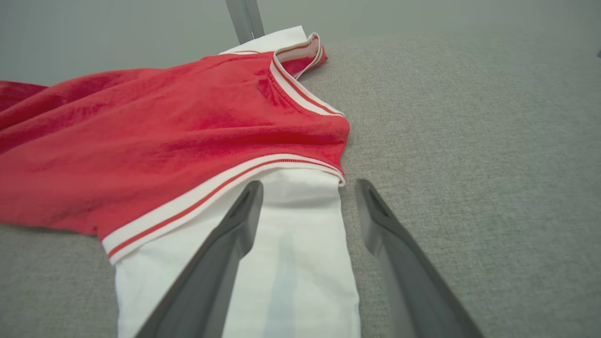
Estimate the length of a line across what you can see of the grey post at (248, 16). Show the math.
True span ~ 7.2 cm
Edges: (232, 22), (259, 13)
Span in the image = sqrt((259 - 232)**2 + (22 - 13)**2) = 28 px
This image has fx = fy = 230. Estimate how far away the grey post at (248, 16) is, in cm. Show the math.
Depth = focal length * true span / span in the image = 230 * 7.2 / 28 = 59.1 cm
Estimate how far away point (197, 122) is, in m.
0.181
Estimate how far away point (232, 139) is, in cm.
16.8
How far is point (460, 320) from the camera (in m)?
0.051
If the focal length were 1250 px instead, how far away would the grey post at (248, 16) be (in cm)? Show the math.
Depth = focal length * true span / span in the image = 1250 * 7.2 / 28 = 321.4 cm
